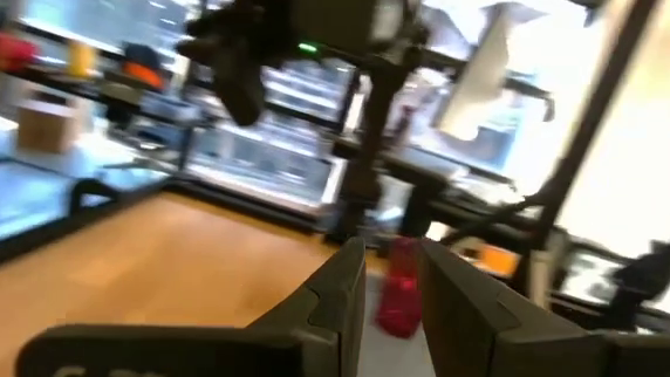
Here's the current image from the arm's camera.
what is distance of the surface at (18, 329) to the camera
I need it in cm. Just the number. 32.6
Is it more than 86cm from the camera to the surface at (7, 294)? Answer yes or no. No.
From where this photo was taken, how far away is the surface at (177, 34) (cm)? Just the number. 301.2
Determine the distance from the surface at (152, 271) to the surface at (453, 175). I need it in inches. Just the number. 37.5
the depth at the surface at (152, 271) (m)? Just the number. 0.466
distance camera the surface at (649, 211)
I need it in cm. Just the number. 257.0
